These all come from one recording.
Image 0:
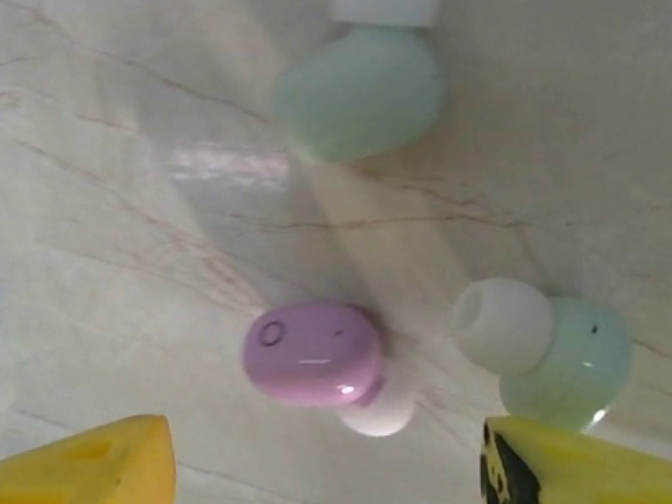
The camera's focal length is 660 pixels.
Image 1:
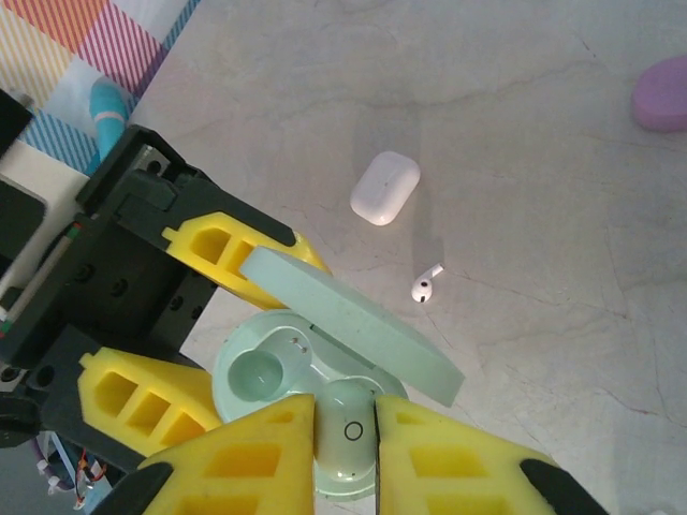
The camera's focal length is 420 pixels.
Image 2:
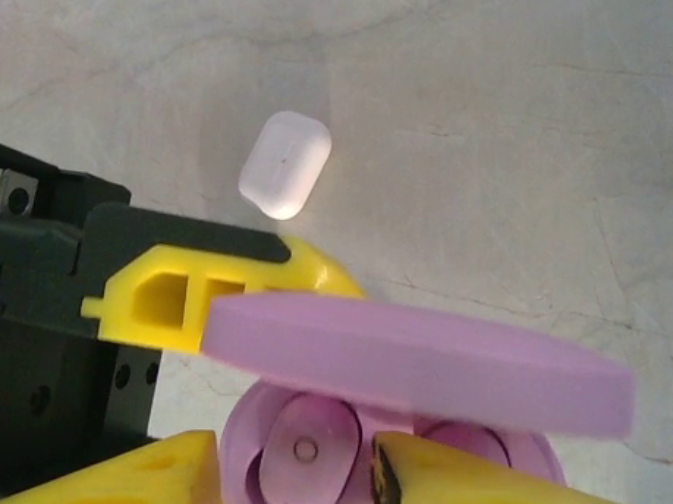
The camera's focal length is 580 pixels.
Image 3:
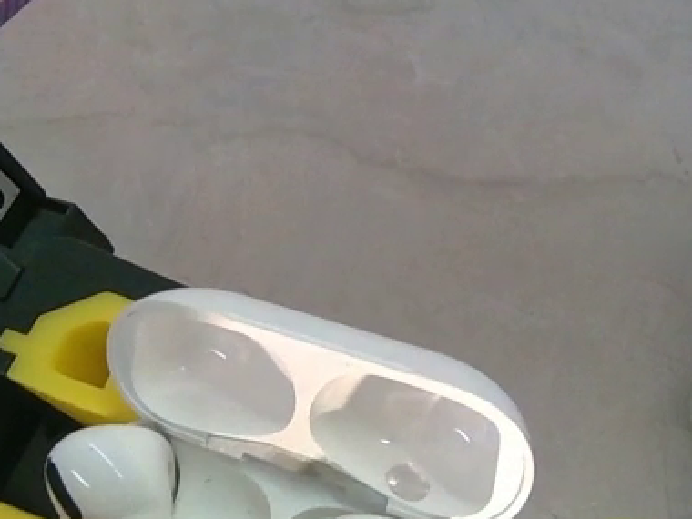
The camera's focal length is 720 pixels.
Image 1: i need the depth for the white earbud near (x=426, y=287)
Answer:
Roughly 11.7 in
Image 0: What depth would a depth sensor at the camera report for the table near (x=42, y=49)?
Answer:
Roughly 3.9 in
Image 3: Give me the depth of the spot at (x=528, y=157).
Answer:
Roughly 15.6 in
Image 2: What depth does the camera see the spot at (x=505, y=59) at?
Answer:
Roughly 11.7 in
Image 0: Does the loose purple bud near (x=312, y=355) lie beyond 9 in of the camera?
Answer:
No
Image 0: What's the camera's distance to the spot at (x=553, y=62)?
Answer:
Roughly 3.1 in
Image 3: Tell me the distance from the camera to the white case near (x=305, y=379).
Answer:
Roughly 3.7 in
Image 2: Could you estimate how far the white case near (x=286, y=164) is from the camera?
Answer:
Roughly 12.4 in
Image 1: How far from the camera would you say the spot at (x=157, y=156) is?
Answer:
Roughly 5.9 in
